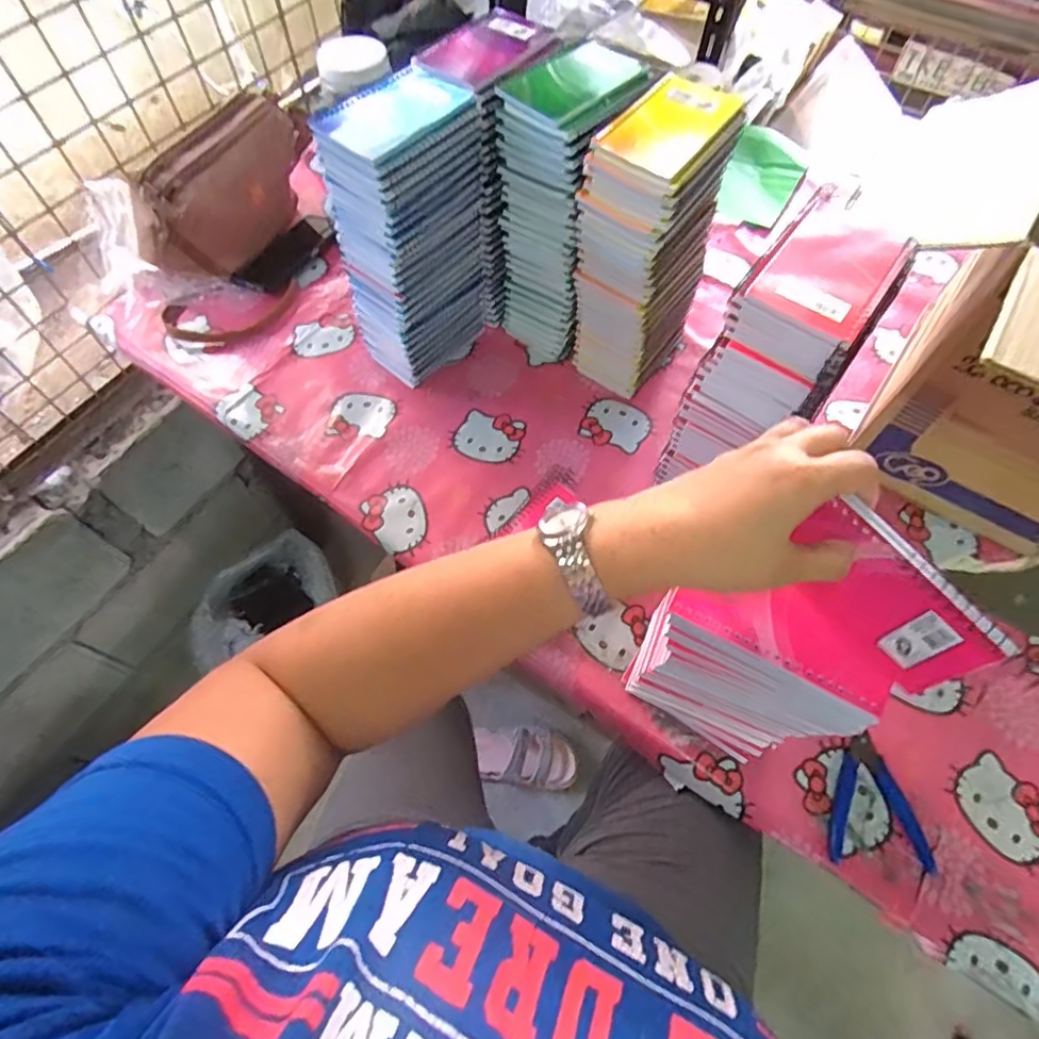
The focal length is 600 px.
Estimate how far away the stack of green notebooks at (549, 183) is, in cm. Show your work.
Edge pixels: (626, 53), (530, 364)
True size: about 36.7 cm
Size in the image = sqrt((626 - 530)^2 + (364 - 53)^2) = 325 px
Depth = focal length * true size / size in the image = 600 * 36.7 / 325 = 67.8 cm
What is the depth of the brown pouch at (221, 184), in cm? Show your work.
Edge pixels: (148, 258), (304, 134)
True size: about 27.6 cm
Size in the image = sqrt((304 - 148)^2 + (258 - 134)^2) = 199 px
Depth = focal length * true size / size in the image = 600 * 27.6 / 199 = 83.2 cm
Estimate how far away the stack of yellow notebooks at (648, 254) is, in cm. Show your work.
Edge pixels: (683, 76), (594, 383)
True size: about 35.0 cm
Size in the image = sqrt((683 - 594)^2 + (383 - 76)^2) = 320 px
Depth = focal length * true size / size in the image = 600 * 35.0 / 320 = 65.6 cm
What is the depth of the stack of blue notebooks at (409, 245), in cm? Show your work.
Edge pixels: (388, 77), (452, 363)
True size: about 32.5 cm
Size in the image = sqrt((452 - 388)^2 + (363 - 77)^2) = 293 px
Depth = focal length * true size / size in the image = 600 * 32.5 / 293 = 66.6 cm
